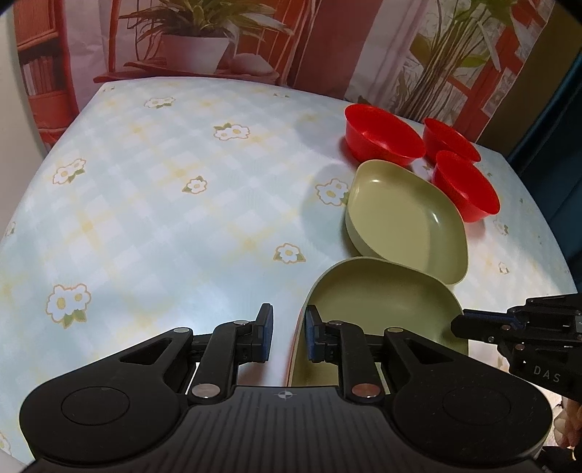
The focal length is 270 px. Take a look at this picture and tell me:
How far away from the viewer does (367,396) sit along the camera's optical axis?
0.186 ft

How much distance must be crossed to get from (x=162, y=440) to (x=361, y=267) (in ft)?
0.546

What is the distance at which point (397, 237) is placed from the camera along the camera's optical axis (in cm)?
25.5

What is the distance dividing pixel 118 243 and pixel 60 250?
0.197 feet

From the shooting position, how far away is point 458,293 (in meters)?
0.237

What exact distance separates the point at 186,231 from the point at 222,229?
3.0 cm

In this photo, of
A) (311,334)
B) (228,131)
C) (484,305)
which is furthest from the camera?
(228,131)

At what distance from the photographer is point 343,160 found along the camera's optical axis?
312 millimetres

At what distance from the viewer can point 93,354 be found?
0.143 meters

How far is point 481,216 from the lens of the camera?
0.880ft

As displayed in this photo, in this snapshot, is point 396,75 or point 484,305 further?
point 396,75

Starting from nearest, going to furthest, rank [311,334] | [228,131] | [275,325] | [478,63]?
1. [311,334]
2. [275,325]
3. [228,131]
4. [478,63]

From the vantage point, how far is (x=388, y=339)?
3.42 inches

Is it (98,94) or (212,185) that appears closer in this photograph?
(212,185)

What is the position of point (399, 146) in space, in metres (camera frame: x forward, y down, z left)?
(0.324, -0.131, -0.151)

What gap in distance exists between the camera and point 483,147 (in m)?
0.509

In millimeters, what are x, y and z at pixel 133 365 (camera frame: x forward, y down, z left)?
(64, 34, 44)

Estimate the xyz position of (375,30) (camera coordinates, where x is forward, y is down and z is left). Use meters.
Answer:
(0.368, -0.397, -0.165)

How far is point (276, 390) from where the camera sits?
0.061 meters

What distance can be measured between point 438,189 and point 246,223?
0.714 ft

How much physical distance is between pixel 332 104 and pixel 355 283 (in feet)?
1.086

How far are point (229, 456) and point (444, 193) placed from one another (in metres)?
0.326

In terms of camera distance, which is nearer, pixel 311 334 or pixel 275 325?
pixel 311 334
